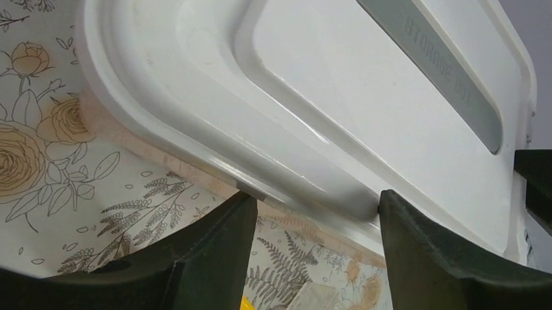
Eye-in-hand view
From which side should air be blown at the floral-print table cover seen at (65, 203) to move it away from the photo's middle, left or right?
right

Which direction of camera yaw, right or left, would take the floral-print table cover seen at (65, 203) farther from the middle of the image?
right

